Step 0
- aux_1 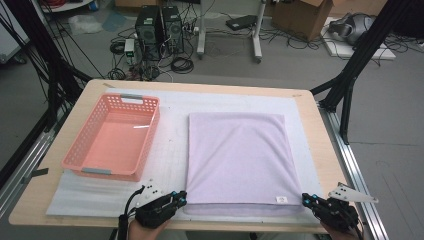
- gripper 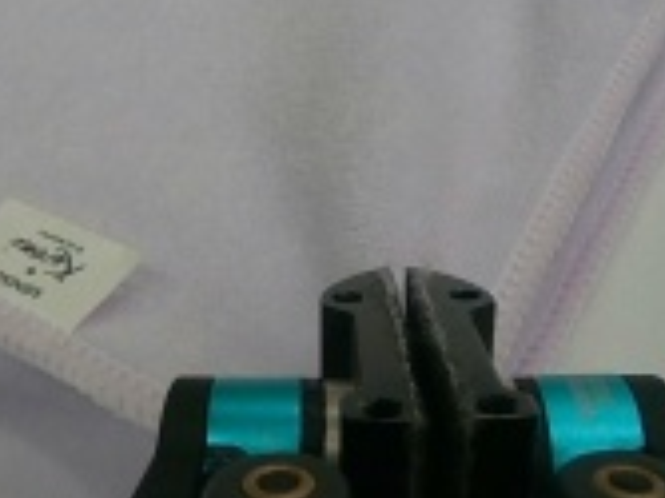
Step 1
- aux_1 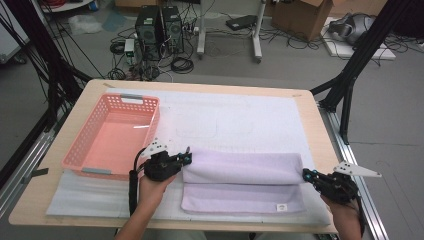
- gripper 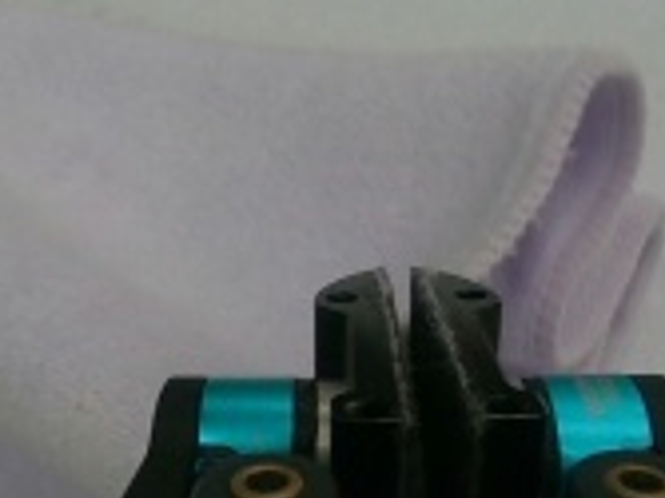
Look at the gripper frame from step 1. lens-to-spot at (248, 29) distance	11 in
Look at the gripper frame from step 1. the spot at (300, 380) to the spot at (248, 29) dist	9 in
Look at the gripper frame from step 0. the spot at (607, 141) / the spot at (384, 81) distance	2 in
